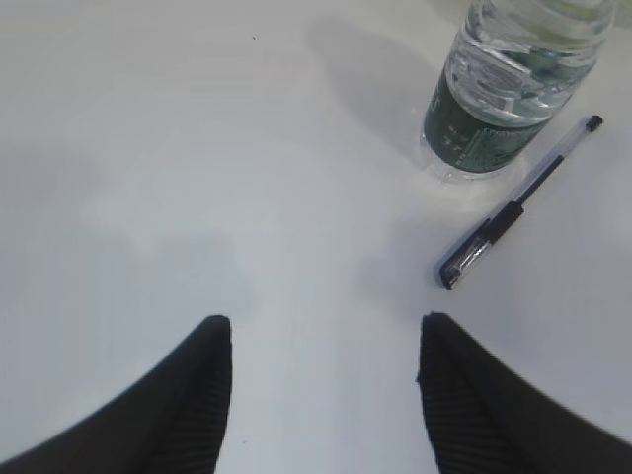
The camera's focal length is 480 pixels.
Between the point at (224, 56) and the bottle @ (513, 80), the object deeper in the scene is the point at (224, 56).
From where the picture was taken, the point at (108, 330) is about 28.6 cm away.
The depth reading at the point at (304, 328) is 28.5 cm.
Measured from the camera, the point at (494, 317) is 28.5 cm away.
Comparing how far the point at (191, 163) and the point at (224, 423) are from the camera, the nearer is the point at (224, 423).
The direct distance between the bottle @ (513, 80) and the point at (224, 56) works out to 20.7 cm.
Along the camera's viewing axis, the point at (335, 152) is 31.7 cm out.
